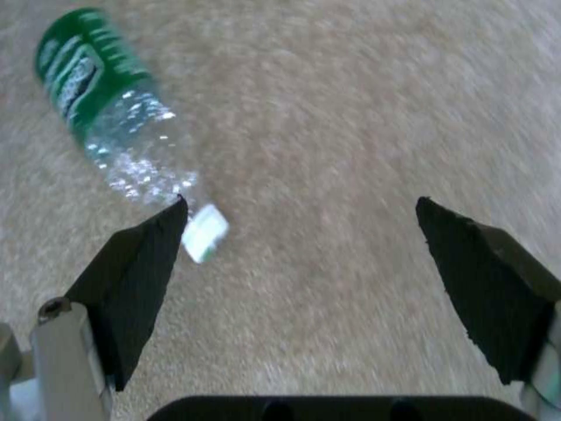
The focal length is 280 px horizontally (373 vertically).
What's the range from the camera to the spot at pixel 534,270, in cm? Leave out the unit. 7.7
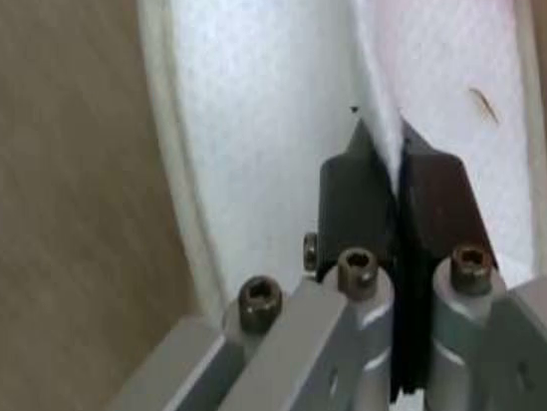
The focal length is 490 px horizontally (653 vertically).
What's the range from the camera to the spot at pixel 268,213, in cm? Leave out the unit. 15.2
